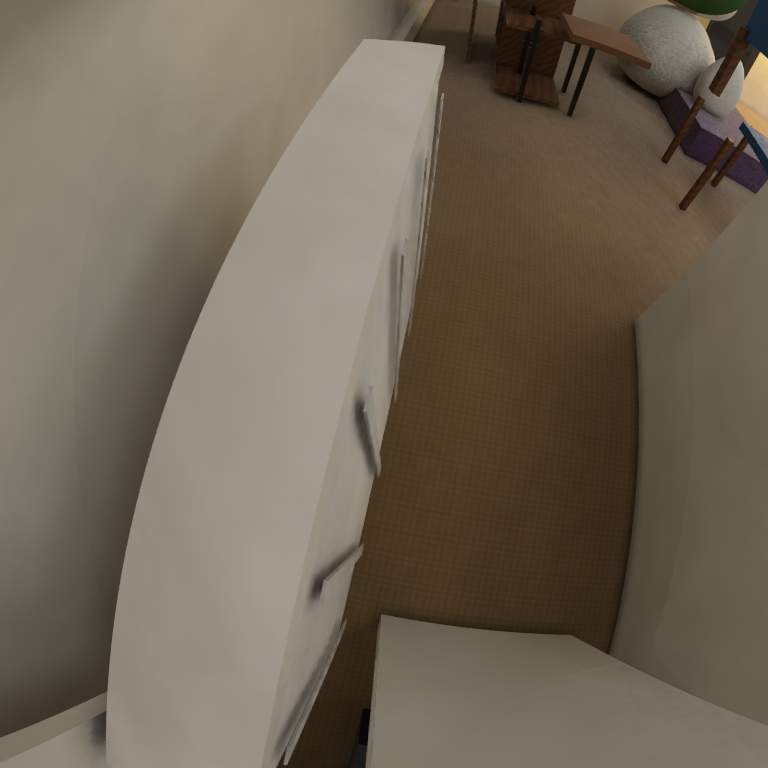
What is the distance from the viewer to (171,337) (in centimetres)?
67.4

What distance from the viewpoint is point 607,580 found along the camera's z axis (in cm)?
85.6

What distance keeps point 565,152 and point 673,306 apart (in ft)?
3.150

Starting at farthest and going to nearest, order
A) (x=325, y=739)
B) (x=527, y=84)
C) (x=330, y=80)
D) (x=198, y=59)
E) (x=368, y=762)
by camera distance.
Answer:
(x=527, y=84), (x=330, y=80), (x=325, y=739), (x=198, y=59), (x=368, y=762)

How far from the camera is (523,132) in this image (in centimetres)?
145.1

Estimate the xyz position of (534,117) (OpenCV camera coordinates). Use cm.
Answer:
(72.5, -128.3, 150.5)

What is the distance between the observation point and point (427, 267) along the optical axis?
3.865 ft

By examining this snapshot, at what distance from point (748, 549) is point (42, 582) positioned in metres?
1.184

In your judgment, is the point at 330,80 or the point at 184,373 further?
the point at 330,80

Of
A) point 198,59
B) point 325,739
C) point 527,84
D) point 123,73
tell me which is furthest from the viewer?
point 527,84

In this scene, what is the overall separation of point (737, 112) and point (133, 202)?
3.443 meters

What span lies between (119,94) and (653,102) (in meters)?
2.929

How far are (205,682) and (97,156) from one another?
598 mm

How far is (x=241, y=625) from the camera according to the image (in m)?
0.209

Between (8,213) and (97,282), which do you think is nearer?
(8,213)

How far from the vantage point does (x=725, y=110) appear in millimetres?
1280

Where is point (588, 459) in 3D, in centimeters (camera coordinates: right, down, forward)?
(56.1, 20.7, 97.2)

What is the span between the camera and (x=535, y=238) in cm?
122.5

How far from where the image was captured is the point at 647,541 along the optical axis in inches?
31.87

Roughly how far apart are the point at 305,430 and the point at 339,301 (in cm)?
9.9

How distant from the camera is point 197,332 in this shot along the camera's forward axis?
28.0 cm

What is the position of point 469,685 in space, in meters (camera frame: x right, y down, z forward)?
(0.126, 0.443, 0.453)

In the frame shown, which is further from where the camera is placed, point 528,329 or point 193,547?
point 528,329
